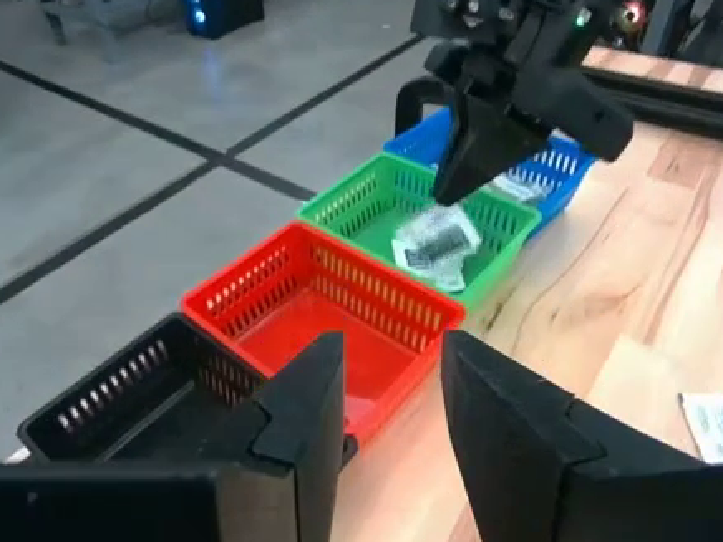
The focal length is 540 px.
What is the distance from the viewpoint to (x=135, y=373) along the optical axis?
1.083ft

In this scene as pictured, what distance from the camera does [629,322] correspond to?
0.394 metres

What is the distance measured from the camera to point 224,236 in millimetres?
1869

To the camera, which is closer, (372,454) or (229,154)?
(372,454)

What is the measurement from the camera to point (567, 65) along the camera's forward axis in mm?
316

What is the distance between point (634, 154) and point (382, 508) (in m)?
0.448

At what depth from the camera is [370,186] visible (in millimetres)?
466

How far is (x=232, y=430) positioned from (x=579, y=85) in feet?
0.869

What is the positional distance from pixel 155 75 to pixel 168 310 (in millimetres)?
1903

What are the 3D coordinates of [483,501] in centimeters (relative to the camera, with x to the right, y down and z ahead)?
(1.9, 3.6, 8.4)

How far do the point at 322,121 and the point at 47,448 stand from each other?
2.301 meters

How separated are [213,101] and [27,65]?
1.420 meters

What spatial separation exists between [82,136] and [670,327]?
266.5cm

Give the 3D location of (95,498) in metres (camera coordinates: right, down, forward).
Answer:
(-0.018, 0.015, 0.035)

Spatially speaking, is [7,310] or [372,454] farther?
[7,310]

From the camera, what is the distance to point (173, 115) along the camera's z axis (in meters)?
2.581

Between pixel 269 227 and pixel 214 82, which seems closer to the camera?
pixel 269 227

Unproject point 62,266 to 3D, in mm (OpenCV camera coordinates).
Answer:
(-1015, -17, 1782)

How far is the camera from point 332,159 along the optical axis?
86.75 inches

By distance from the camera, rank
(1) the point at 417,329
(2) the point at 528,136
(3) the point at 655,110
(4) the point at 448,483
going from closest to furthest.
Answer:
(4) the point at 448,483, (2) the point at 528,136, (1) the point at 417,329, (3) the point at 655,110

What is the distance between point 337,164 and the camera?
2180 millimetres

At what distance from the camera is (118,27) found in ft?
11.296

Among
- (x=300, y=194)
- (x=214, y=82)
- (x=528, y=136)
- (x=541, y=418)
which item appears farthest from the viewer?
(x=214, y=82)
